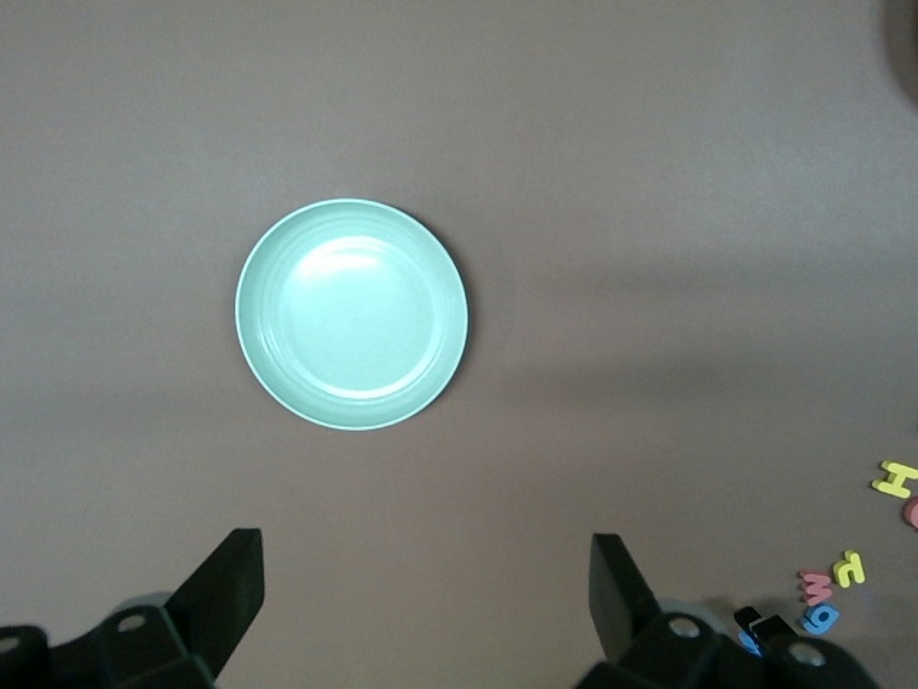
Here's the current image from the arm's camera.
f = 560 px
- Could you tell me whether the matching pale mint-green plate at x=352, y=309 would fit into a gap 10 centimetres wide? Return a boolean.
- false
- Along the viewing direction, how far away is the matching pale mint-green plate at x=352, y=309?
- 49 centimetres
